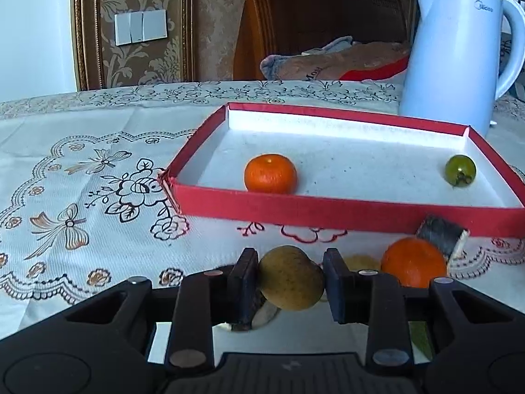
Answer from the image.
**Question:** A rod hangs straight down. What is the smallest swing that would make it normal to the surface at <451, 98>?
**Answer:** 84 deg

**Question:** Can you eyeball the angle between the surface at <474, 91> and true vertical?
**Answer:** 6 deg

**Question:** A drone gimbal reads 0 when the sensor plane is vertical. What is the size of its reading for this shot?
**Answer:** 33 deg

